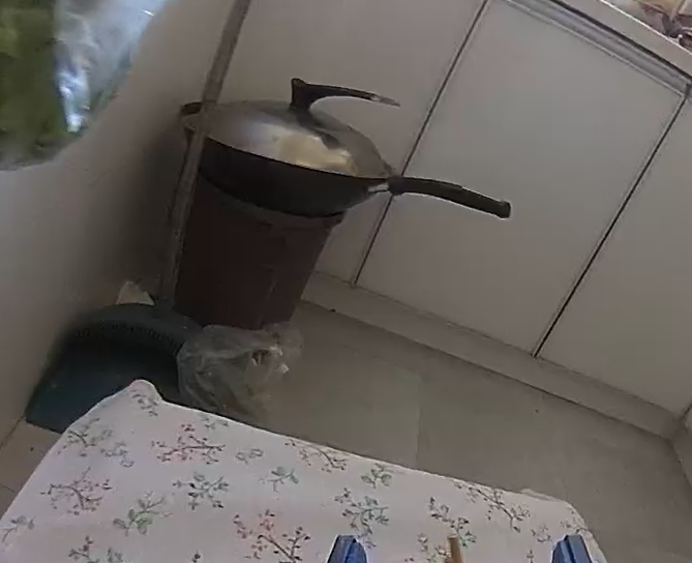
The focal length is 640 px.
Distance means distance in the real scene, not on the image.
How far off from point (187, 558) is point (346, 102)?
0.874 metres

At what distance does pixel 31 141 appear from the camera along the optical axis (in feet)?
0.538

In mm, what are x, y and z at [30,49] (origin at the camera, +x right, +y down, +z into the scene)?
(-90, -67, 155)

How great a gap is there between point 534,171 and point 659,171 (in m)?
0.241

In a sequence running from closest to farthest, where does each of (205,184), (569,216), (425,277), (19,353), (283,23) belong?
1. (19,353)
2. (205,184)
3. (283,23)
4. (569,216)
5. (425,277)

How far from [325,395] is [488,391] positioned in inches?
14.99

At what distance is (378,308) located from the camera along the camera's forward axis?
1.291 metres

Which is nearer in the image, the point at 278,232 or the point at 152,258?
the point at 278,232

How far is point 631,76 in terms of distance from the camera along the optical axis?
1022 mm

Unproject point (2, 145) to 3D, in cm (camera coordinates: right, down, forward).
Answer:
(-10.0, -4.3, 16.4)

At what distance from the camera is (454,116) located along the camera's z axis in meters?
1.101

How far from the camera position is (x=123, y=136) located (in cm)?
85.3

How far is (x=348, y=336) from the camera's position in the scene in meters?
1.276

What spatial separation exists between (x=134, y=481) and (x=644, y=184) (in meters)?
1.024

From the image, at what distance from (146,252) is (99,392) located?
0.371 m

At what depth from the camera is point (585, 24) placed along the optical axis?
100.1 centimetres

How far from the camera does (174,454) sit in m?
0.486

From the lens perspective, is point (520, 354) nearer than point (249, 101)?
No

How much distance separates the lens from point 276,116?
91.5 cm

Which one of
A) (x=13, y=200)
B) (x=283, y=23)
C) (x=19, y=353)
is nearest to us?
(x=13, y=200)

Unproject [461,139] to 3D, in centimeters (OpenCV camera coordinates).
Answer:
(19.9, -25.9, 111.6)

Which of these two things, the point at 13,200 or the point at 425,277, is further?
the point at 425,277

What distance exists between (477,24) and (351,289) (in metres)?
0.564
